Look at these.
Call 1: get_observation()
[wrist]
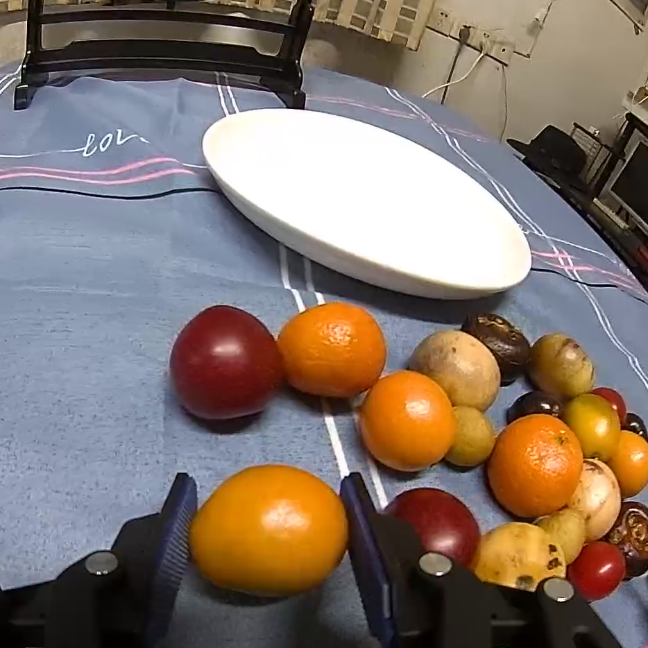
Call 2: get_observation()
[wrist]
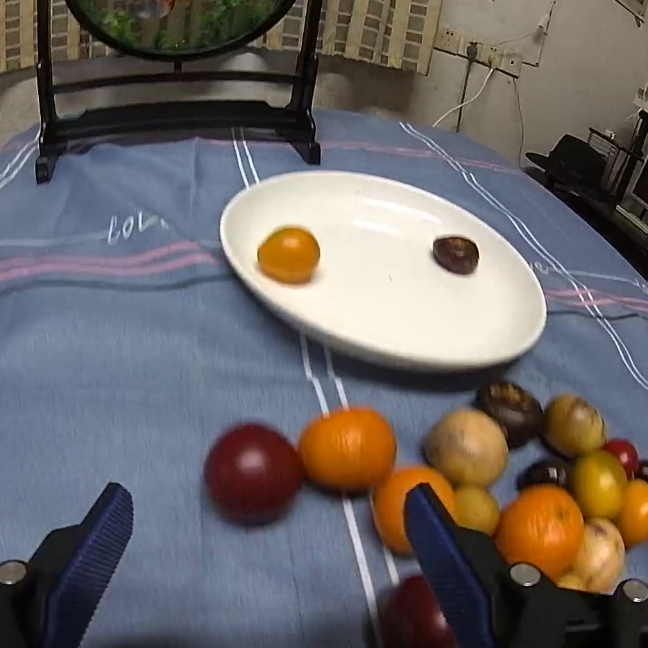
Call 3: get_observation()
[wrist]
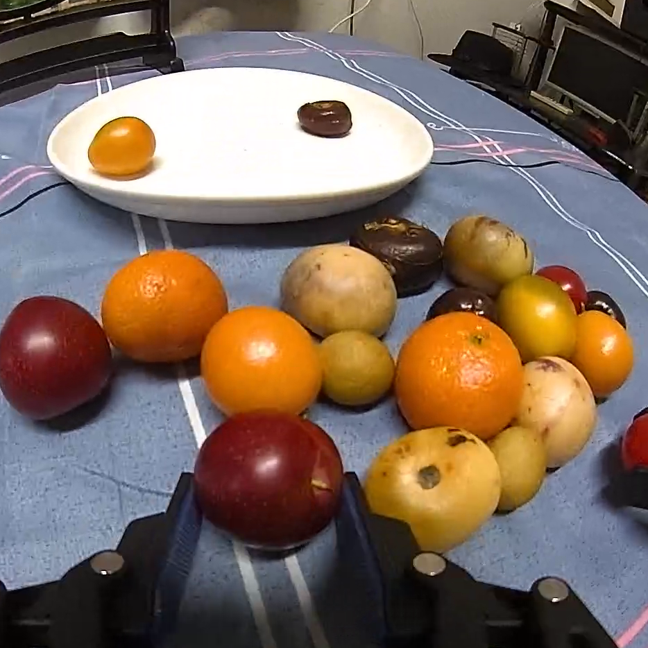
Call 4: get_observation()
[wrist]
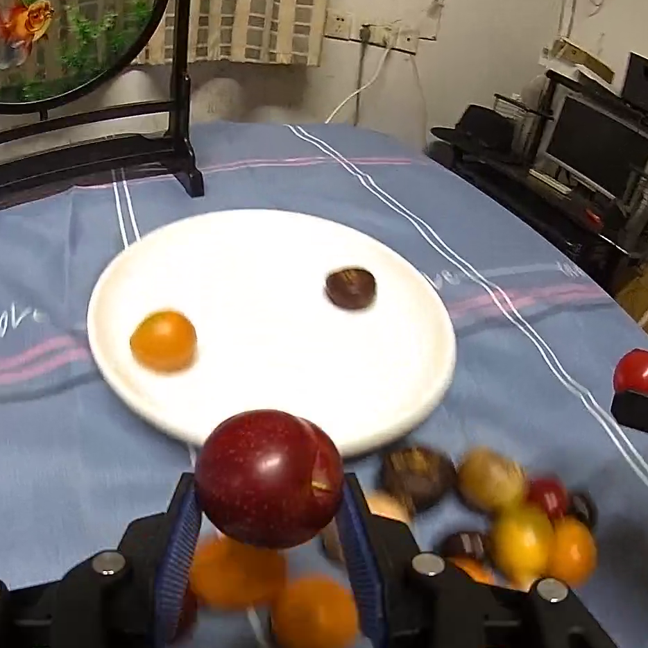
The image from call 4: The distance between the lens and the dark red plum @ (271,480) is 3.8 inches.
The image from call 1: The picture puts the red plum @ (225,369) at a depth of 5.6 inches.
